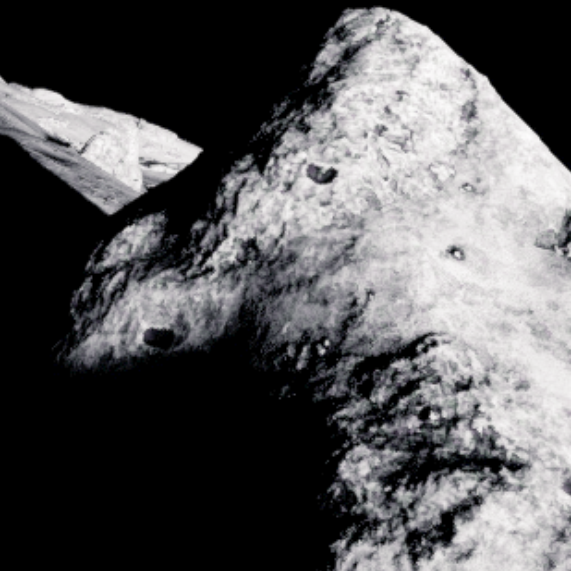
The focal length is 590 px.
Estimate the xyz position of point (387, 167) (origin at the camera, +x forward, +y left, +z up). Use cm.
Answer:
(212, -36, 44)

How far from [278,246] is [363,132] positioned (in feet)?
1.78

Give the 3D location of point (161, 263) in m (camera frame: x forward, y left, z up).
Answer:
(2.29, 0.49, 0.10)

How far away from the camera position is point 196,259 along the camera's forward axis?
2.20 m

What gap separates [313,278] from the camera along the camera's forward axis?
1.93 meters

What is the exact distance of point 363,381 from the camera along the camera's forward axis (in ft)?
5.35

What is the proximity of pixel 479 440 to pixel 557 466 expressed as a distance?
15 cm

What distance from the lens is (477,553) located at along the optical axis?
125 centimetres

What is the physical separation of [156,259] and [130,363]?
1.39ft

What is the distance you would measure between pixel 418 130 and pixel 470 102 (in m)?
0.31

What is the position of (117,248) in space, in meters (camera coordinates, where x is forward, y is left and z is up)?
(2.44, 0.71, 0.17)

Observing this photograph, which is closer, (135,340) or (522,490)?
(522,490)

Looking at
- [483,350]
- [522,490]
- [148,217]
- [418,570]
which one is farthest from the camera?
[148,217]

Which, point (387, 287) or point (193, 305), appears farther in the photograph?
point (193, 305)

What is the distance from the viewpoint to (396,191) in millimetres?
2098

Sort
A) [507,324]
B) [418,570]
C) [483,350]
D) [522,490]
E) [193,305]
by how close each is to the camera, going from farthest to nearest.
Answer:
[193,305] → [507,324] → [483,350] → [522,490] → [418,570]

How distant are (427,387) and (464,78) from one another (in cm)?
142

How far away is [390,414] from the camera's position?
60.3 inches

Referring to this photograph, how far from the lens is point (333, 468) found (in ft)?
4.69

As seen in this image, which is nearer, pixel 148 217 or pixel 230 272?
pixel 230 272

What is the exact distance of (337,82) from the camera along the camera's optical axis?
230 cm

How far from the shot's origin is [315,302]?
6.14ft

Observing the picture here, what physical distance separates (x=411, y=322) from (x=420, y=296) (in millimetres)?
102
